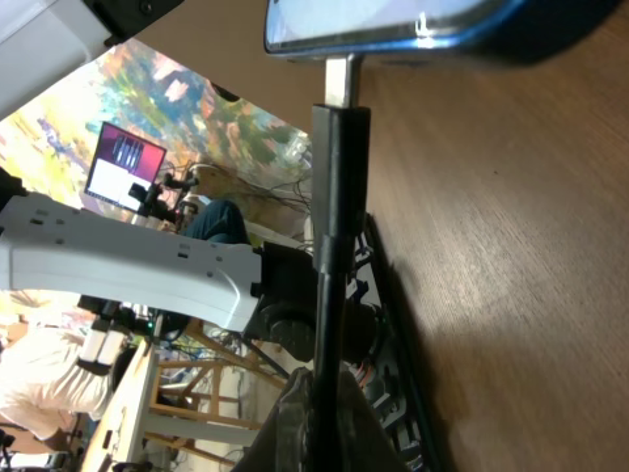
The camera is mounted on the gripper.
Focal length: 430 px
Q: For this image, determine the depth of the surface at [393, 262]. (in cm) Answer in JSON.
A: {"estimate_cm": 50.6}
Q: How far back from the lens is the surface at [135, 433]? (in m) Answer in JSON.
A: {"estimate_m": 1.405}
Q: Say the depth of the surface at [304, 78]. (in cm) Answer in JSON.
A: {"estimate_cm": 83.7}
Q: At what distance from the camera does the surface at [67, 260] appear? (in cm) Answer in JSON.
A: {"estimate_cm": 32.6}
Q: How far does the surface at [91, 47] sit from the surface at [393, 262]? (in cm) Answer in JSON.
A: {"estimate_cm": 37.5}
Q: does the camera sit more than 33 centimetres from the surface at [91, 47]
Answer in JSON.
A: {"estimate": false}
